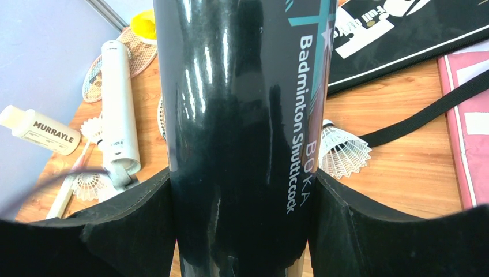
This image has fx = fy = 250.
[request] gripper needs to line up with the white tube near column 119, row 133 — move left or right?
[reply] left
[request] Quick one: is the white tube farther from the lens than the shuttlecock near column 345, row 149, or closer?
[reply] farther
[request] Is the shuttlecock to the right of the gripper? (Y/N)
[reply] Y
